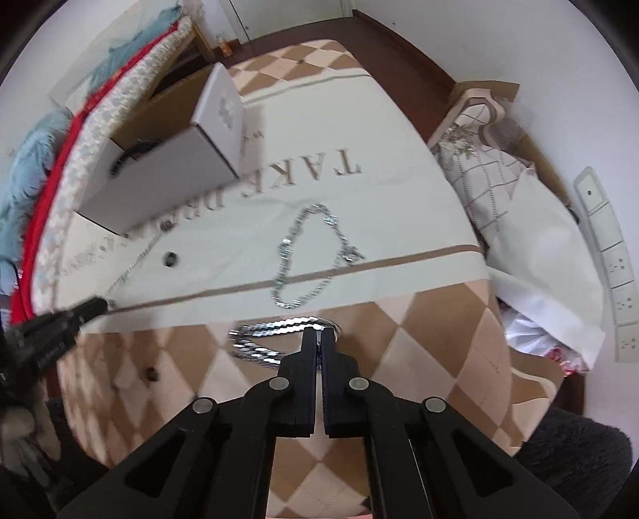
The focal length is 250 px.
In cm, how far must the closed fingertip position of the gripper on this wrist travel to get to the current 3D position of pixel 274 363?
4.2

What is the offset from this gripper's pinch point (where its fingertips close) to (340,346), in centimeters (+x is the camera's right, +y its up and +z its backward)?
(1.3, -0.9, -1.6)

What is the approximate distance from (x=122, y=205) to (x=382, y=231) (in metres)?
0.240

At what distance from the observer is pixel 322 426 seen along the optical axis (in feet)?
0.435

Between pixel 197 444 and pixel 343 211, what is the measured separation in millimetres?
158

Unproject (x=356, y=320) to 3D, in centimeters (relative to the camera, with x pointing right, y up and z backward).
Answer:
(2.3, -3.0, -14.8)

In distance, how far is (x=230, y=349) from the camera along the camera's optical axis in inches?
6.25

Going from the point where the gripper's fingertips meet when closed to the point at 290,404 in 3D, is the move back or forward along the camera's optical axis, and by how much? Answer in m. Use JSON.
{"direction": "back", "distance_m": 0.055}

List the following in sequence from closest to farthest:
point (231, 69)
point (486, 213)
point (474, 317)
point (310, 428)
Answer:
1. point (310, 428)
2. point (474, 317)
3. point (231, 69)
4. point (486, 213)

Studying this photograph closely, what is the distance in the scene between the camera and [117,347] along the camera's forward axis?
0.182 meters

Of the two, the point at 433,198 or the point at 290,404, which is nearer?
the point at 290,404

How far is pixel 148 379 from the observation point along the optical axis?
0.165m

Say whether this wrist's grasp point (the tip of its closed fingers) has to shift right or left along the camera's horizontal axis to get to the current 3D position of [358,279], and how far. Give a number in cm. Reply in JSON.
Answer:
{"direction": "right", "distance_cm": 2.5}

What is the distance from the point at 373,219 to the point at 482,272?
0.278ft

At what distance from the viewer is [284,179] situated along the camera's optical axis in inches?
7.38

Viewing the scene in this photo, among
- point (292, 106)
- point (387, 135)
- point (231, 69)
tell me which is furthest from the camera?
point (231, 69)

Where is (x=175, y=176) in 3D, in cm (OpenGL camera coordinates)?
(-12.1, 8.0, -17.2)

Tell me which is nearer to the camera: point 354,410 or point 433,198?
point 354,410

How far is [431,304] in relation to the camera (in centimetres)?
14.0

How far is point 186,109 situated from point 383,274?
0.277m

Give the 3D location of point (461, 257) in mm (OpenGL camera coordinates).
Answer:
(95, 9, -144)

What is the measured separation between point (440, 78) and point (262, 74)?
3.190ft

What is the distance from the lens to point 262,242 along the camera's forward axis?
6.91 inches

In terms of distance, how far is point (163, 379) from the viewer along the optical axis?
16.3 cm

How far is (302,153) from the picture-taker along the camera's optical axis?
192 mm

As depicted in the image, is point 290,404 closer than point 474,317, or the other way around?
point 290,404

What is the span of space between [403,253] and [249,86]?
0.953 ft
